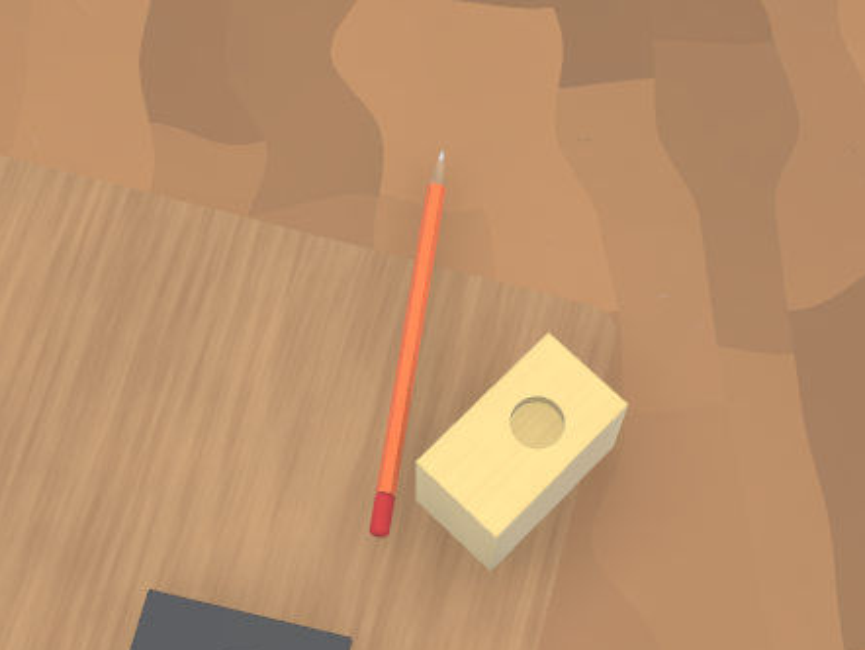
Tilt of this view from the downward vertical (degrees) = 21
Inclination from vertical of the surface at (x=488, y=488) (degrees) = 90
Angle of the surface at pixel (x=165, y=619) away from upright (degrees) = 90
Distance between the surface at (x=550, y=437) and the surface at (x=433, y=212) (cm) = 11
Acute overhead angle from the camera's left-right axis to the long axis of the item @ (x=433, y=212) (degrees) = 81
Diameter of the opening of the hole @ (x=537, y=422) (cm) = 2
